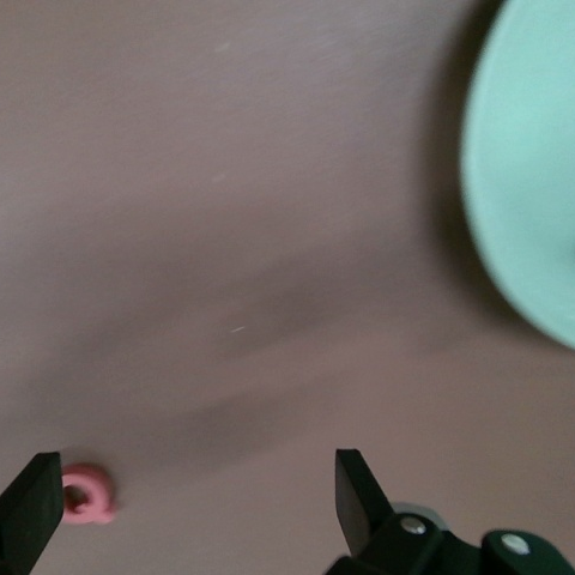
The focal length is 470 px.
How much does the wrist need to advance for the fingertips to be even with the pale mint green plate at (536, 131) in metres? 0.044 metres or so.
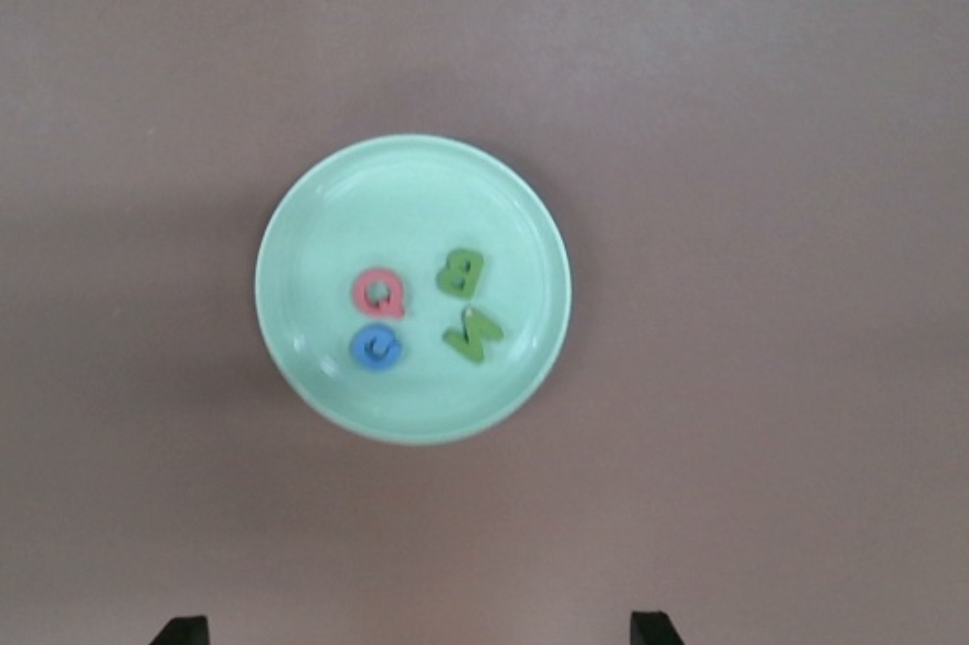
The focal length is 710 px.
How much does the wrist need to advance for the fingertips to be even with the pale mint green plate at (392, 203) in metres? 0.304 metres or so.
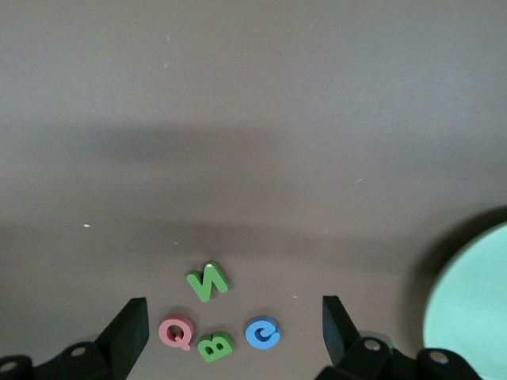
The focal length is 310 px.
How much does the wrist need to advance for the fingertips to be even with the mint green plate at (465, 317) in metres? 0.105 metres or so.
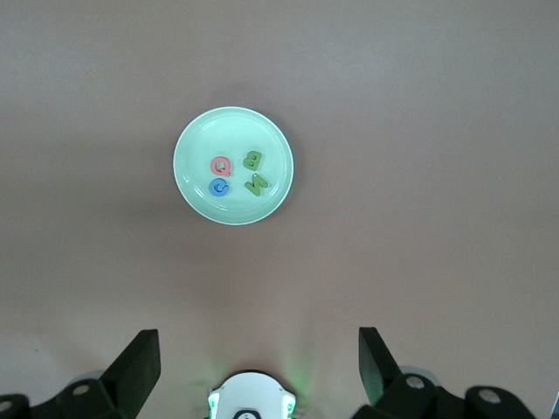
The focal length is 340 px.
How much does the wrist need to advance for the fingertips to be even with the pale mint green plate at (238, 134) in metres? 0.420 metres or so.
